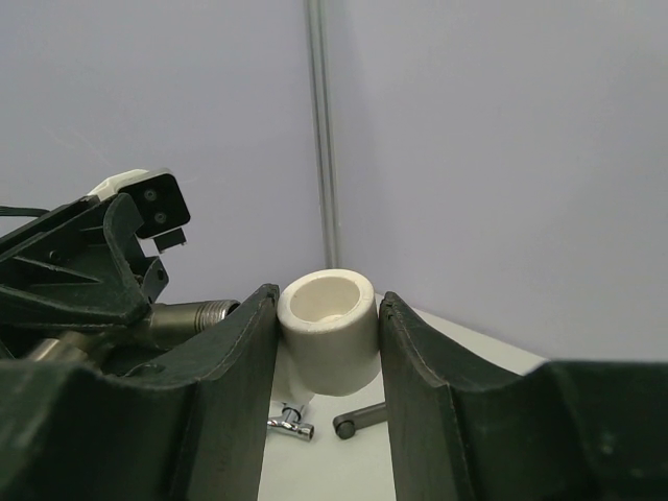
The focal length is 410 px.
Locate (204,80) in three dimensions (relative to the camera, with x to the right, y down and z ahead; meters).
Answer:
(-0.231, -0.297, 0.713)

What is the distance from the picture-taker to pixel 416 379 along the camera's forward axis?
0.07 metres

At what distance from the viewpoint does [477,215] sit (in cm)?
67.2

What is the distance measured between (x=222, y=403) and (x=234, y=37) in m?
0.80

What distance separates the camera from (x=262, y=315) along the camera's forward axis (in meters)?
0.12

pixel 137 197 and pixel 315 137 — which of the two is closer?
pixel 137 197

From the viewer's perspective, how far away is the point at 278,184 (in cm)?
85.2

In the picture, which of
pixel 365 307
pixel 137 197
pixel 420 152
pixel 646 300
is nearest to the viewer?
pixel 365 307

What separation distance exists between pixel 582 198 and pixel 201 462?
1.983 ft

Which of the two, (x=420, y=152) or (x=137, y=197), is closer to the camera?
(x=137, y=197)

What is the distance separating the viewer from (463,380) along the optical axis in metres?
0.07

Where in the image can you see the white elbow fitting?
[327, 333]

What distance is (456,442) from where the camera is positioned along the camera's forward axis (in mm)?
56

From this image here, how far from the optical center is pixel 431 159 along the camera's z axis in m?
0.71

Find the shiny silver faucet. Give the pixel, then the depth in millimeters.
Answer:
(289, 422), 529 millimeters

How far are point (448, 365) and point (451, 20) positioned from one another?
668 millimetres

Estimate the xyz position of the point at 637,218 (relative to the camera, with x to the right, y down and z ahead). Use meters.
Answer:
(0.375, -0.039, 0.503)

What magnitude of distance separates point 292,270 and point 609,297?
598 millimetres

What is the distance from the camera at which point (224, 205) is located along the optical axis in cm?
78.5
